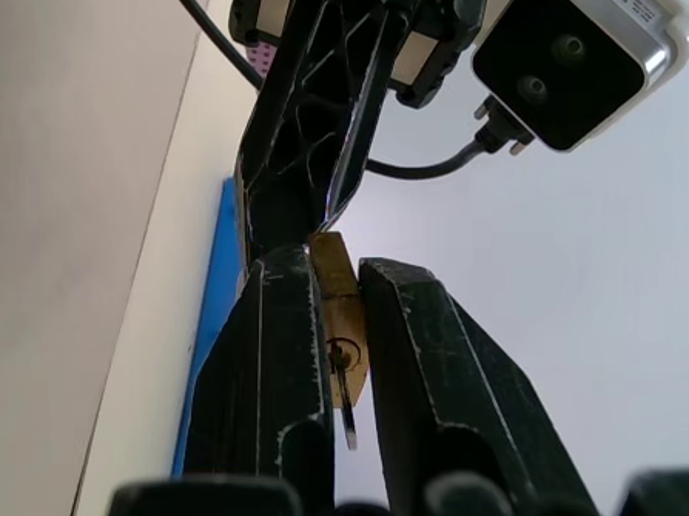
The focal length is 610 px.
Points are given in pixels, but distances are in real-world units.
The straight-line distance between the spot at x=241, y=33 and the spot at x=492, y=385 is 0.115 meters.
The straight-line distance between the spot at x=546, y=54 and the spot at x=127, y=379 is 0.292 meters.
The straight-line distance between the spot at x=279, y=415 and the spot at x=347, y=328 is 0.037 meters.
